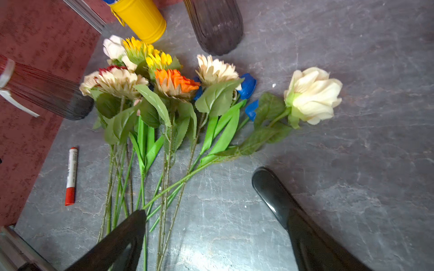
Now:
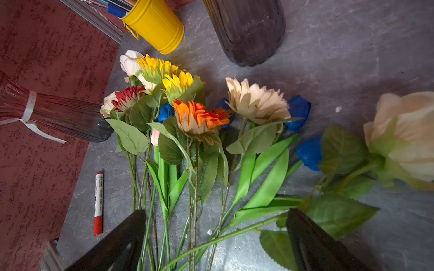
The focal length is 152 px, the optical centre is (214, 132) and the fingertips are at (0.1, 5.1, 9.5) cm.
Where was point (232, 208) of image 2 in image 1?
[199, 158]
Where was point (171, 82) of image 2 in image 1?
[153, 61]
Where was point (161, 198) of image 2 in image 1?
[139, 159]
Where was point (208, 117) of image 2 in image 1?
[182, 80]
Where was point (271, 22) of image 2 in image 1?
[234, 25]
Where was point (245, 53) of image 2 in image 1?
[215, 46]
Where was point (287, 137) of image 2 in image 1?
[239, 101]
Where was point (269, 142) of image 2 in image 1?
[227, 105]
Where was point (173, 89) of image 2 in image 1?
[154, 66]
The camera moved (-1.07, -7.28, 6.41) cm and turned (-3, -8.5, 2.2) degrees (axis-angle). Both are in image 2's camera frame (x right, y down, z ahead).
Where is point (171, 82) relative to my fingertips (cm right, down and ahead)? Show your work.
Match in image 1: (153, 61)
Lens distortion: small, but non-square pixels can throw off triangulation
Depth by eye ≈ 26.1 cm
Right of the camera ≈ -7.3 cm
Down from the camera ≈ -8.0 cm
Offset = (right, down, depth) − fingertips = (-7.3, -8.0, 26.1) − (0.1, 5.1, 9.5) = (-7.4, -13.1, 16.6) cm
Is that point where the fingertips would close? no
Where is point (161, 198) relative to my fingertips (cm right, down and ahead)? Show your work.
Match in image 1: (139, 159)
Lens distortion: small
Corrected for the turn = (139, 159) rotated by (3, 8.5, -2.2) degrees = (167, 152)
Shift in y = 152 − 198 = -46 px
Pixels from centre = 152 − 132 = 20 px
Depth = (focal length × move down − pixels from centre × move ahead) ÷ shift = (152 × (-7.28) − 20 × 6.41) ÷ (-46) = (-1106.56 − 128.2) ÷ (-46) = -1234.76 ÷ (-46) = 26.8 cm
Right of the camera ≈ -9.2 cm
Down from the camera ≈ 10.9 cm
Offset = (right, down, depth) − fingertips = (-9.2, 10.9, 26.8) − (0.1, 5.1, 9.5) = (-9.3, 5.8, 17.3) cm
Is that point where the fingertips would close? no
